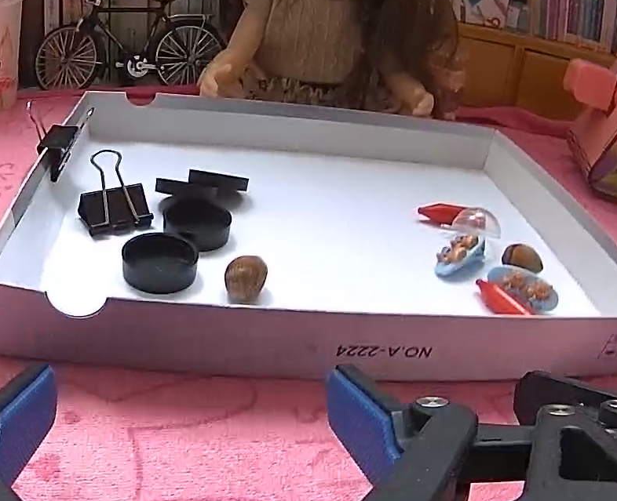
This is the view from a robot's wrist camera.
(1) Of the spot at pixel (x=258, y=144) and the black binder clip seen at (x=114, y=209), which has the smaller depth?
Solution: The black binder clip seen at (x=114, y=209)
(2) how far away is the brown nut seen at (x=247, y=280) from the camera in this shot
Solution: 24.6 centimeters
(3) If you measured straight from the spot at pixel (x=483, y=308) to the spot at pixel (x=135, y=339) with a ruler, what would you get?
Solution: 17.3 centimeters
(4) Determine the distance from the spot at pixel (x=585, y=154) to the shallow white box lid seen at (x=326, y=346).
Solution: 36.3 centimeters
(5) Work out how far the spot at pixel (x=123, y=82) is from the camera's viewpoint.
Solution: 48.8 centimeters
